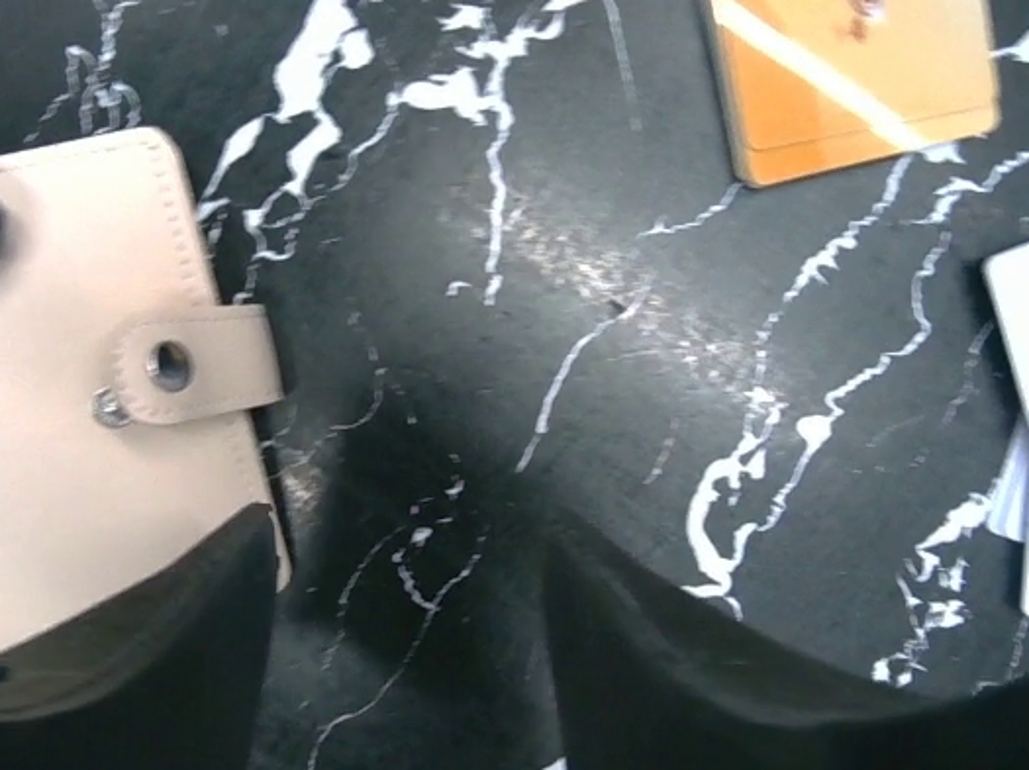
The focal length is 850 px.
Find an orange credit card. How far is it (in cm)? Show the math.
Position in the image: (851, 30)
Edges: (718, 60), (985, 2)
Size in pixels = sqrt((985 - 718)**2 + (60 - 2)**2) = 273 px
Real size ~ 5.7 cm
Distance from the camera = focal length * real size / size in pixels = 850 * 5.7 / 273 = 17.7 cm
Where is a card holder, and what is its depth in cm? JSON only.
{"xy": [44, 390], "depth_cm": 17.0}
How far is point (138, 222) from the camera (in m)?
0.17
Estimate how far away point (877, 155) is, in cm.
18.3
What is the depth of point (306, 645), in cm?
20.3
